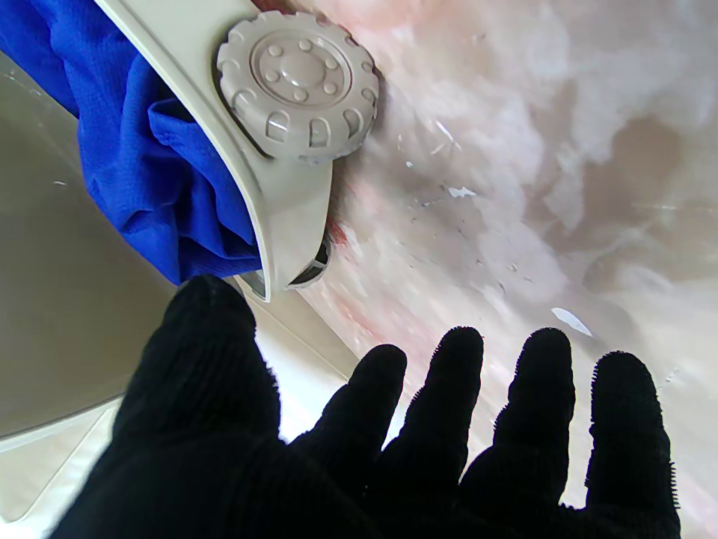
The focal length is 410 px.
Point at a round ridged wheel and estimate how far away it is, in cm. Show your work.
Position in the image: (298, 75)
Edges: (220, 73), (377, 100)
Size in pixels = sqrt((377 - 220)^2 + (100 - 73)^2) = 159 px
Actual size: about 5.5 cm
Depth = focal length * actual size / size in pixels = 410 * 5.5 / 159 = 14.2 cm
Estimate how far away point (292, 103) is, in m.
0.141
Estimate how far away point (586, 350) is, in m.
0.176
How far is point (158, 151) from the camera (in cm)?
17.1
